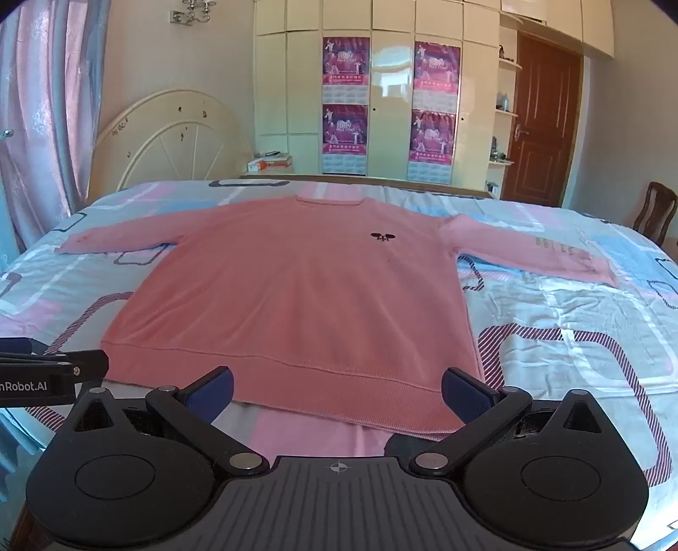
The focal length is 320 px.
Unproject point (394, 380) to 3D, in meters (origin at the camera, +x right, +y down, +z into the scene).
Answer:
(0.052, 0.080, 0.289)

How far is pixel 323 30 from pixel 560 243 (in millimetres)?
2603

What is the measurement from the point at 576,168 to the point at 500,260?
11.531 feet

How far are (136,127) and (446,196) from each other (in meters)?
1.387

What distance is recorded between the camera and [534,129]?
2.547m

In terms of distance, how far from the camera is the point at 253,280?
42.0 cm

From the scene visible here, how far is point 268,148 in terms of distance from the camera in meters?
2.639

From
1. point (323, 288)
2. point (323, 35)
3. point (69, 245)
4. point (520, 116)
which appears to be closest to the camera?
point (323, 288)

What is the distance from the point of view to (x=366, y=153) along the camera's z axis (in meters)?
2.596

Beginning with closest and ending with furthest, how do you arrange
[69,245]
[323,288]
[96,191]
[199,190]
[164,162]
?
1. [323,288]
2. [69,245]
3. [199,190]
4. [96,191]
5. [164,162]

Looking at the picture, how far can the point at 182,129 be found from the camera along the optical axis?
1492 mm

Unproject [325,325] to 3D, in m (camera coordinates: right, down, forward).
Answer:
(-0.015, 0.033, 0.349)

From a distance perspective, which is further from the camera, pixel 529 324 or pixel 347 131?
pixel 347 131

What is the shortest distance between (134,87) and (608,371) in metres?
1.883

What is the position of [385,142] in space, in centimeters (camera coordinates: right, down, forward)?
(40.3, -132.4, 252.1)

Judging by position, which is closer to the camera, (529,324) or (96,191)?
(529,324)

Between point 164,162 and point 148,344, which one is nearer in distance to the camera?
point 148,344

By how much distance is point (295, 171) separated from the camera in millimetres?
2748

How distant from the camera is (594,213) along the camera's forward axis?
245.1 centimetres

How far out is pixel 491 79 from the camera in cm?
203.6

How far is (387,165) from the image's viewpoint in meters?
2.633

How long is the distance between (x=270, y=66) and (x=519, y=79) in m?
2.411

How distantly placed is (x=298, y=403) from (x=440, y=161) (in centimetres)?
278.0
